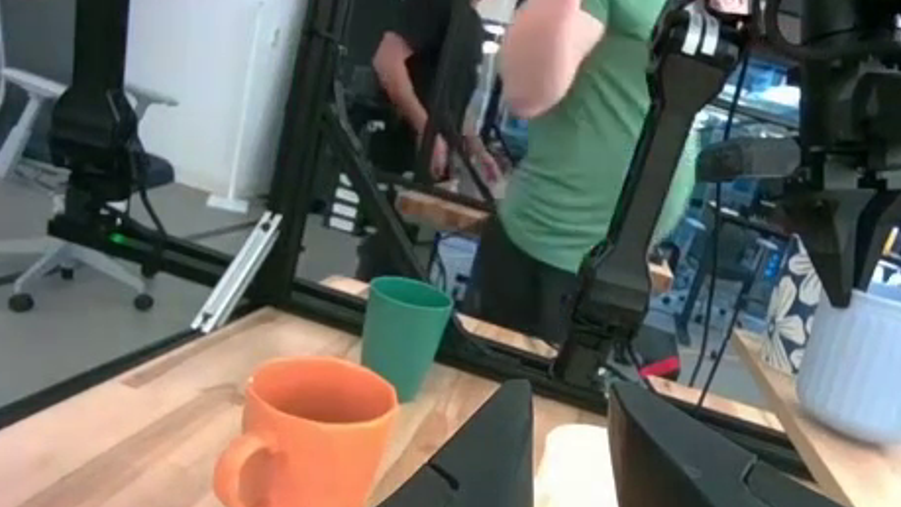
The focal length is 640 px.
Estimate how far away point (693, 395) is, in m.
0.819
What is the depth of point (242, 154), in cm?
374.5
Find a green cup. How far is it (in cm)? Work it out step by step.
Position in the image: (399, 360)
Opposite edges: (364, 323), (437, 351)
Size in pixels = √((437 - 364)² + (351 - 323)²) = 78 px
Physical size ≈ 7.1 cm
Depth = focal length × physical size / size in pixels = 640 × 7.1 / 78 = 58.3 cm
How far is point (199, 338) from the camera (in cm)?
60.7
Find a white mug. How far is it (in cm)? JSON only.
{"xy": [888, 342], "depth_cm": 36.7}
